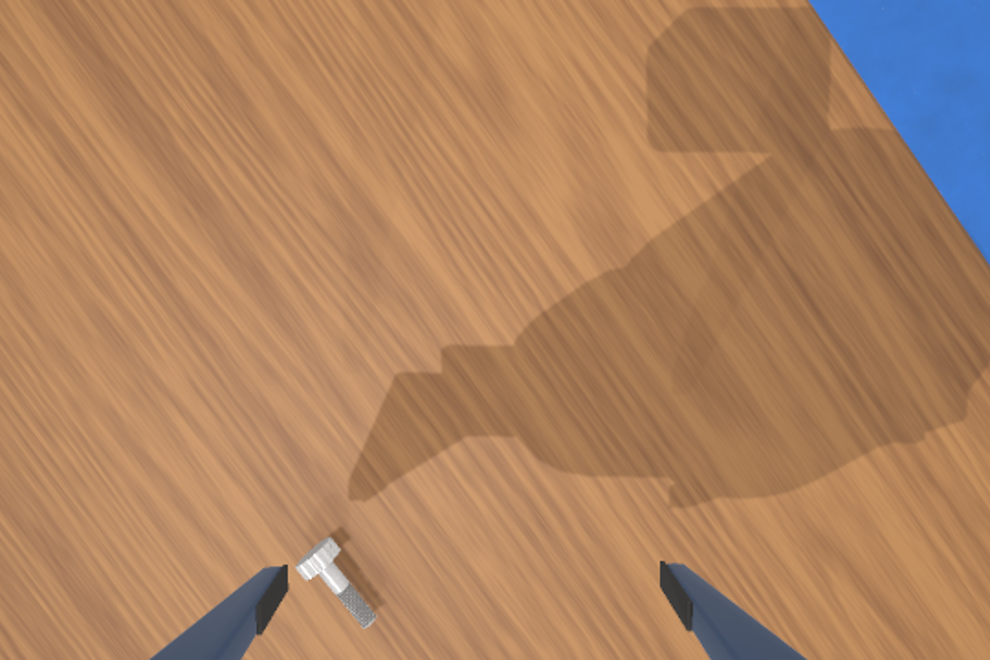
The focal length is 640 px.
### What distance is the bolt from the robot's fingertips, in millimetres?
49

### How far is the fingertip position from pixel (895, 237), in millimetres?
139

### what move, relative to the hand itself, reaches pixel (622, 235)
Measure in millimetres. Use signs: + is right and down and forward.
40, -79, 32

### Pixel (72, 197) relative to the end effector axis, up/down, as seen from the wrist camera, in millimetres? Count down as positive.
-90

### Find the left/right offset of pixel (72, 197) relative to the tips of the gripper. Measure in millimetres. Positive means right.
-112

